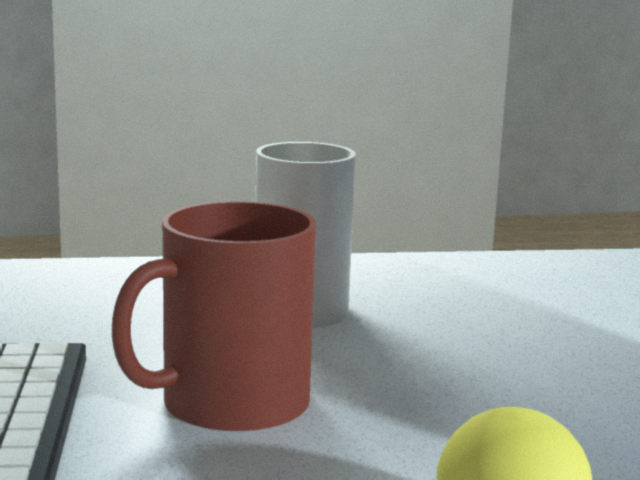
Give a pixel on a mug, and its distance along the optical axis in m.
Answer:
(228, 315), 0.572 m

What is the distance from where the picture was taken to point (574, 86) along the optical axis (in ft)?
11.271

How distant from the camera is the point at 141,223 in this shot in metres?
2.070

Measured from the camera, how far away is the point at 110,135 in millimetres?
2014

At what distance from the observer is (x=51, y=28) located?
9.815 ft

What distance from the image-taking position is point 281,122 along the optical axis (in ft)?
6.749

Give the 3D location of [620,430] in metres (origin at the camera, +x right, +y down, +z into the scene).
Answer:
(0.165, 0.104, 0.607)

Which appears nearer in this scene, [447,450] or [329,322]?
[447,450]

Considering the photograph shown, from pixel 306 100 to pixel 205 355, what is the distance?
1506 mm

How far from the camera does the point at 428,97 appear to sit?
6.850 ft

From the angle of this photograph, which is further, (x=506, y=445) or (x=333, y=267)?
(x=333, y=267)

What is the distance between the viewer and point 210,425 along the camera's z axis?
0.592 meters

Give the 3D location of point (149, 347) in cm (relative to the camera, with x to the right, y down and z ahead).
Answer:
(-10.7, 6.8, 69.8)

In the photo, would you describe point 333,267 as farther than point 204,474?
Yes

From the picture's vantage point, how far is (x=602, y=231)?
3375 mm

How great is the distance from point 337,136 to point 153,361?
1.436 meters

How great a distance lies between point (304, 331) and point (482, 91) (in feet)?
5.151

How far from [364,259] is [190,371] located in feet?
1.054
